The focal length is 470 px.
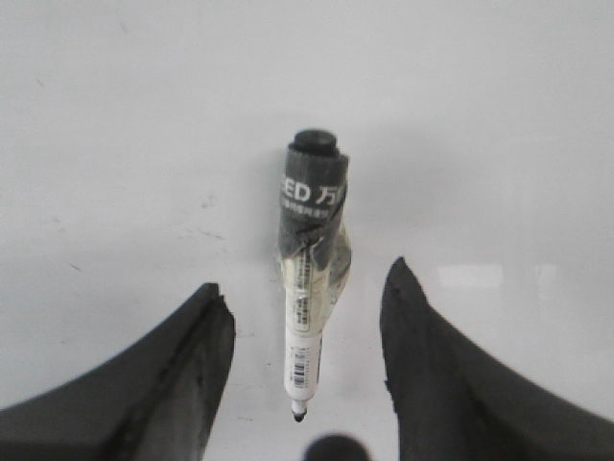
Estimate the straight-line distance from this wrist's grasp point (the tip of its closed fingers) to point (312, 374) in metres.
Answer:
0.080

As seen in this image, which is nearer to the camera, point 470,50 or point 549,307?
point 470,50

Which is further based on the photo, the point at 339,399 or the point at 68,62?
the point at 339,399

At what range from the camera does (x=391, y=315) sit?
0.355ft

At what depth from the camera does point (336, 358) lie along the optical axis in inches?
8.55

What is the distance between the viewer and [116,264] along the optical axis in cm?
18.8

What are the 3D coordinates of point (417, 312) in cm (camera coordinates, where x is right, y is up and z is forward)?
(2.2, -2.1, 9.7)

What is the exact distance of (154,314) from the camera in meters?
0.202

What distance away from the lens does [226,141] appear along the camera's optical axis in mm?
161

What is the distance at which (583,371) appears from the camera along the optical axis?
0.225m

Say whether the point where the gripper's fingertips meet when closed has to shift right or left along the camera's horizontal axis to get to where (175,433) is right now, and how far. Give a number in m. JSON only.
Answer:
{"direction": "left", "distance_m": 0.020}

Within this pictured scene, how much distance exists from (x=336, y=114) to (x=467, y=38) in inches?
1.79

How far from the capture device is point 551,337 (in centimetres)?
21.3

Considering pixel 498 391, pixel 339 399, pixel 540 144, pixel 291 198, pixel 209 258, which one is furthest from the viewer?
pixel 339 399

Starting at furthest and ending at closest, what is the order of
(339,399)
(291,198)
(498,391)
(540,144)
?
(339,399) > (540,144) > (291,198) > (498,391)

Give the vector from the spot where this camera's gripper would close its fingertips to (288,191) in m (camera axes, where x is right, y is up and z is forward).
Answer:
(-0.005, 0.039, 0.026)

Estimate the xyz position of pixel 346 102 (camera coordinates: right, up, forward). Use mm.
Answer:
(13, 35, 154)

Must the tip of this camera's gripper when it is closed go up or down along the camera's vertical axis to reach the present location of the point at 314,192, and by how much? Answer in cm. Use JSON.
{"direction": "up", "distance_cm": 3.8}

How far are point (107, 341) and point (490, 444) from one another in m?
0.190

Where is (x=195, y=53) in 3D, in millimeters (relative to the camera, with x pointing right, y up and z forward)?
(-34, 48, 145)

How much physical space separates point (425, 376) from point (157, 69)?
0.385 ft

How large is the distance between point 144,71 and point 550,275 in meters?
0.171

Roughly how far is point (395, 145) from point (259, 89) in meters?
0.050

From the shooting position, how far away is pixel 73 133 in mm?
158

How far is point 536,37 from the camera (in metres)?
0.145

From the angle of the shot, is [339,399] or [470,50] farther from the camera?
[339,399]

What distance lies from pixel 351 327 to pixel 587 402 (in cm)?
13.1
